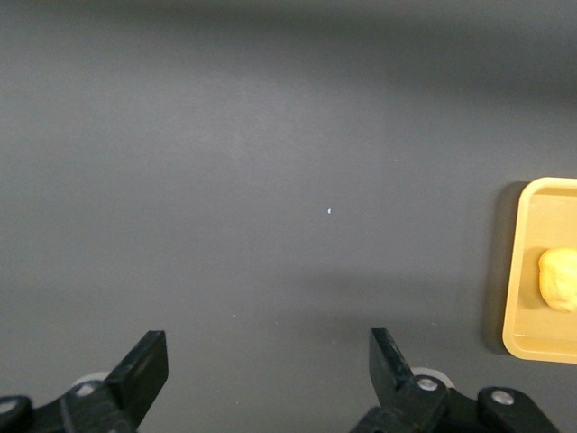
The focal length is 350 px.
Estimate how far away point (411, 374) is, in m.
0.117
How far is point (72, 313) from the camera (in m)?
0.568
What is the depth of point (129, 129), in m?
0.536
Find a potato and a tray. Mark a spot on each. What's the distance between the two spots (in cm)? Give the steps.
Potato: at (559, 280), depth ≈ 47.6 cm
Tray: at (518, 271), depth ≈ 50.4 cm
Gap across the image ≈ 3.9 cm
Depth gap = 50.4 - 47.6 = 2.8 cm
Distance = √(gap across the image² + depth gap²) = √(3.9² + 2.8²) = 4.8 cm
